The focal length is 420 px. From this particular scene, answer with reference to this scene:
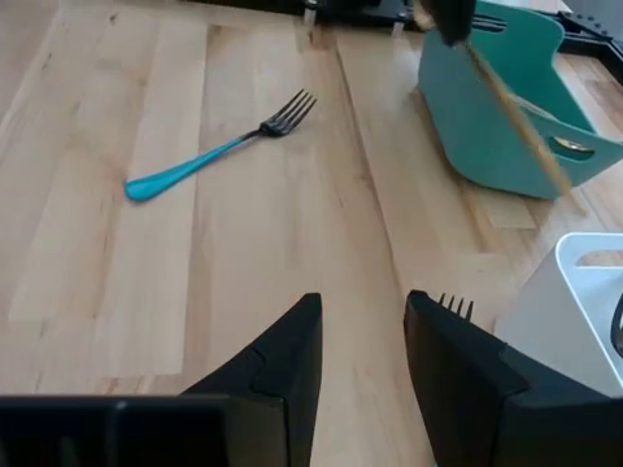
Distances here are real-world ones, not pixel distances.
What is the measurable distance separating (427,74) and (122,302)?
32.7 centimetres

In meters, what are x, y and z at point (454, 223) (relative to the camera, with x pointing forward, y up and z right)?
(0.330, 0.008, 0.114)

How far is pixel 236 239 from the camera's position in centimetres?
28.6

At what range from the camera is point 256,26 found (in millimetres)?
457

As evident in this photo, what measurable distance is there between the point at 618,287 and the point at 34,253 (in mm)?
365

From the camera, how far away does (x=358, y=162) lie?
1.159ft

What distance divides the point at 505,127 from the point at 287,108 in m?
0.182

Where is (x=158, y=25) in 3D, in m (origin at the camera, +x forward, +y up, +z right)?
(0.426, 0.209, -0.152)

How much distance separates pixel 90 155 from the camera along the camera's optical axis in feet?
1.015

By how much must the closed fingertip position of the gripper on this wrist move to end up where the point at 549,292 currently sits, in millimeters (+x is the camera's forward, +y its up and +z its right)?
(108, -12, 111)

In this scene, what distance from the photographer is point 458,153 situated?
0.341 meters

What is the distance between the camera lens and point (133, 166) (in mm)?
309

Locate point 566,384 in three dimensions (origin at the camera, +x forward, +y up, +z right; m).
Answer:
(0.061, -0.023, 0.038)

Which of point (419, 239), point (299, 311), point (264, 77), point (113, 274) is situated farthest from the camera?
point (264, 77)

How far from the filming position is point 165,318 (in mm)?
244

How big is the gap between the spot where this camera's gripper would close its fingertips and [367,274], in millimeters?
180

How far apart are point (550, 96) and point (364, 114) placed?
188 millimetres

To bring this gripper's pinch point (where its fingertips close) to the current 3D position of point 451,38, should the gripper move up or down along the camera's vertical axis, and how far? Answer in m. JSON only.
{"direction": "up", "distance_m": 0.144}

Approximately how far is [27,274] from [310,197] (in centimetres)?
18.6

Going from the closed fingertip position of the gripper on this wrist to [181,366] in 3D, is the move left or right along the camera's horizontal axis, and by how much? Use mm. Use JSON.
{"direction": "left", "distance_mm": 85}

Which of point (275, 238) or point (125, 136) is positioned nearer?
point (275, 238)

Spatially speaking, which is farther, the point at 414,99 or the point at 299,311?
the point at 414,99

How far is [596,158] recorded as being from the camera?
31.0 cm

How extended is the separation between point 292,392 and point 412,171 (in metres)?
0.320

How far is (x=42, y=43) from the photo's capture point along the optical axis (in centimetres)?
37.8

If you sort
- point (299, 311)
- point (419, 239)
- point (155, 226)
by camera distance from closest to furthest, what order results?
1. point (299, 311)
2. point (155, 226)
3. point (419, 239)

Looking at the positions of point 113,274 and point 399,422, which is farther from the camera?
point 113,274
